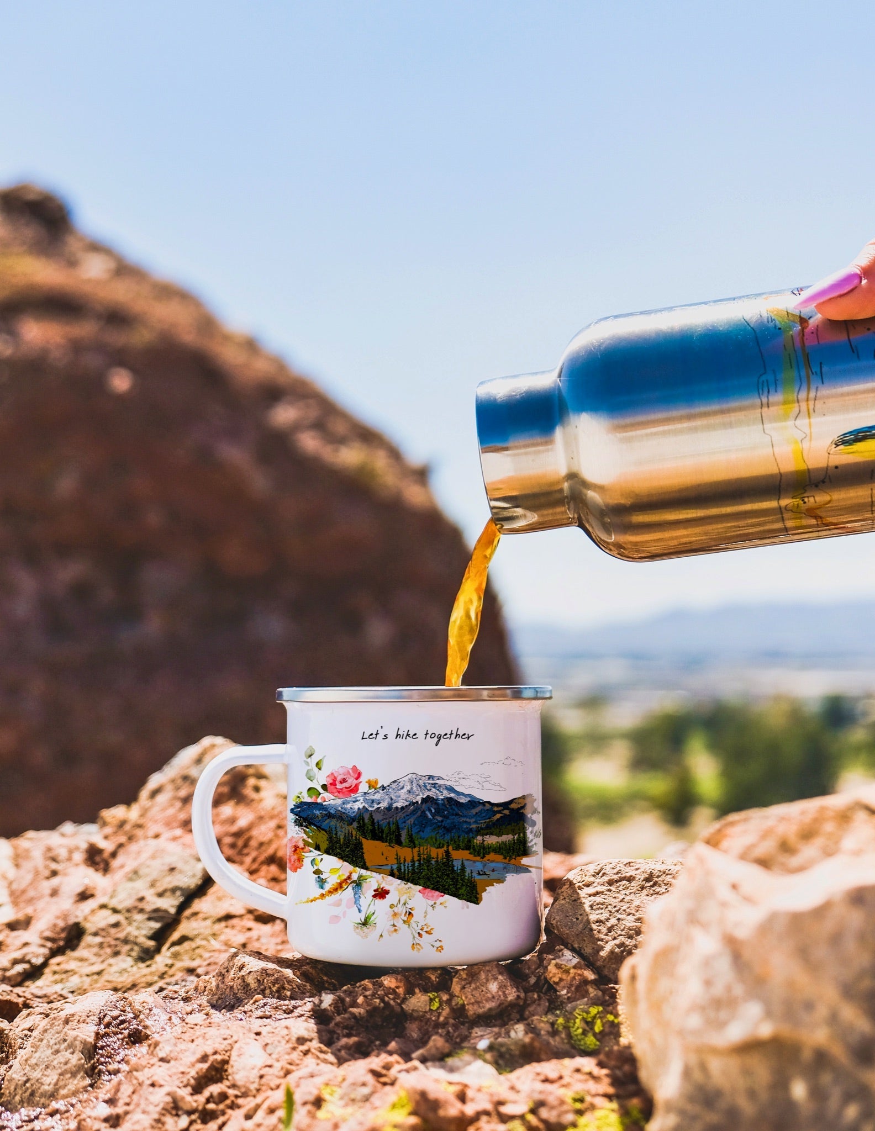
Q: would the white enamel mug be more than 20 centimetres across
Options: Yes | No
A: No
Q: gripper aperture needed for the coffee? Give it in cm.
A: 1.0 centimetres
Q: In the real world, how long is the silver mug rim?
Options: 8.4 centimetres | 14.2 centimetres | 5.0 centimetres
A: 8.4 centimetres
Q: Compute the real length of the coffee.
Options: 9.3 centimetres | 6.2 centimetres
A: 6.2 centimetres
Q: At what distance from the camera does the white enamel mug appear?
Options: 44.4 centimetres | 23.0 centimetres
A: 44.4 centimetres
